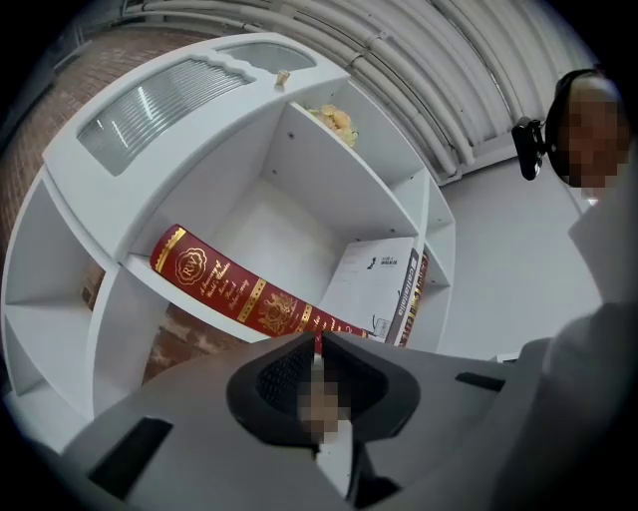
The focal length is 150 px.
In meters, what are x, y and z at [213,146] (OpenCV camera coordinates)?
(-0.118, -0.123, 0.126)

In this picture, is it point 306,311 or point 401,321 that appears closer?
point 306,311

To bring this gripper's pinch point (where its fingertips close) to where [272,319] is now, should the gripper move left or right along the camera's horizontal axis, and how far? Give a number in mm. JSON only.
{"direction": "left", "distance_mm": 55}

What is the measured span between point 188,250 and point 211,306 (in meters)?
0.06

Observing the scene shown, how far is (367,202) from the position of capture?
1.045 ft

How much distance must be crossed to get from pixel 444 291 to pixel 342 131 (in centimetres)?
57.0

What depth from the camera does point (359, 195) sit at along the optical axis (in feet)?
1.02

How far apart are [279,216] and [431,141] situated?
1082 mm

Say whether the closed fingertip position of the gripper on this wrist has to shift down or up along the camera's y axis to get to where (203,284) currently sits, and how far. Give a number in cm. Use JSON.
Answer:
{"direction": "up", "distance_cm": 2.7}

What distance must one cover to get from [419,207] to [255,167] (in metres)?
0.43

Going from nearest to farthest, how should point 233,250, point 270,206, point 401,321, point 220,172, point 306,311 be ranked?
point 306,311
point 220,172
point 401,321
point 233,250
point 270,206

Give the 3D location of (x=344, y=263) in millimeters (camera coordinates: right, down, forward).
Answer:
(66, 21, 397)

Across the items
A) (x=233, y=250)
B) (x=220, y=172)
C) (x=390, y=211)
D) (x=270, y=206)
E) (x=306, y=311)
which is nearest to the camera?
(x=306, y=311)

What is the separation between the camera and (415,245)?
0.32 meters

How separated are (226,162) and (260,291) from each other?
0.19 m

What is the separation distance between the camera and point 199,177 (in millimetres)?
140

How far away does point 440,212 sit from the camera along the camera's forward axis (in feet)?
1.73

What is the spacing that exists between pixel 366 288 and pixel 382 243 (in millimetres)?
119

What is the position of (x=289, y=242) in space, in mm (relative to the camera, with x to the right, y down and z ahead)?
(-84, -39, 415)

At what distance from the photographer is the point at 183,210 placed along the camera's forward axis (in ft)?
0.49

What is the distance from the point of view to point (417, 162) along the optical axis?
0.43m

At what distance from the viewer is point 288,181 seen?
36.8 centimetres

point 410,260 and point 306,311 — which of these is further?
point 410,260

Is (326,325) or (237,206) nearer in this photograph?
(326,325)

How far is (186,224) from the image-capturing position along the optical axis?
6.85 inches

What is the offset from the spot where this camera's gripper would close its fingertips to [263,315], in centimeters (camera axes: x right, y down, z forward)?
(-6.3, 0.6, 2.8)

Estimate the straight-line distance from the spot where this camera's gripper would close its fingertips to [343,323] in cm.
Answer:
7.9
